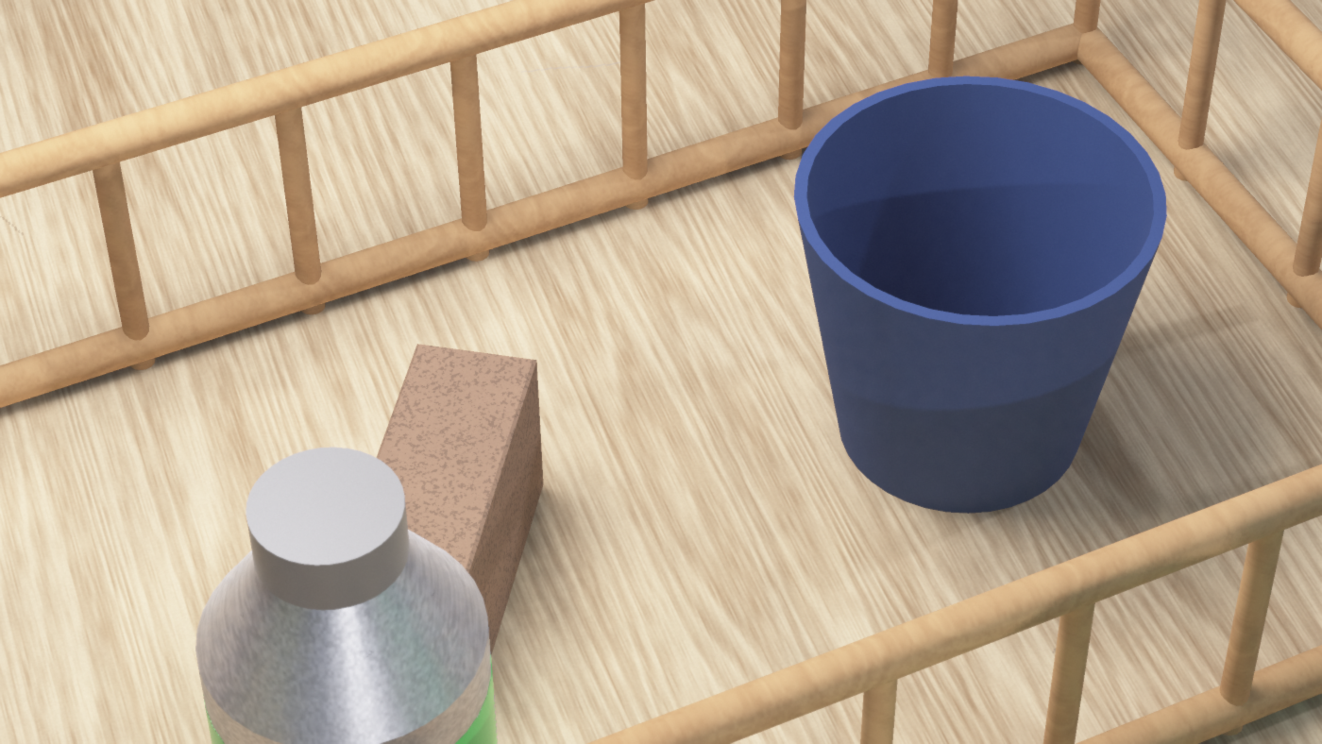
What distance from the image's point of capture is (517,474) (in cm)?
70.3

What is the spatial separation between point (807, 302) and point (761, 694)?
8.19 inches

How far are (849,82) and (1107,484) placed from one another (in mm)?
164

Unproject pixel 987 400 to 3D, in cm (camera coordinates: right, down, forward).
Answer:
(7.5, 0.7, 69.2)

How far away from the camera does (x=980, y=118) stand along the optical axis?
2.398 ft

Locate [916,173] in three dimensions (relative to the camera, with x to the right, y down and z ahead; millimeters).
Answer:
(63, -49, 738)

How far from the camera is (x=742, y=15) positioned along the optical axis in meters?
0.867

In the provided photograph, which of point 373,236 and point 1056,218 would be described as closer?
point 1056,218

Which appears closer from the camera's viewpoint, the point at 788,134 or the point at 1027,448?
the point at 1027,448

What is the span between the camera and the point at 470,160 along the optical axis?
770 mm

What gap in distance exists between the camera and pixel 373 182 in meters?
0.818

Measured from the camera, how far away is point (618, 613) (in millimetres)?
710

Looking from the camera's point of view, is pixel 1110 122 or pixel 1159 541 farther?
pixel 1110 122

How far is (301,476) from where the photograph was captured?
573 millimetres

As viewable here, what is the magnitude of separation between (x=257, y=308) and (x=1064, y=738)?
0.244m

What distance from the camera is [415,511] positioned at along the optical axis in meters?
0.673

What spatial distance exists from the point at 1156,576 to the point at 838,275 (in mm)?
107

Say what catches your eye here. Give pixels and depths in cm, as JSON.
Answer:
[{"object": "bottle", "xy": [343, 619], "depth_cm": 56.9}]
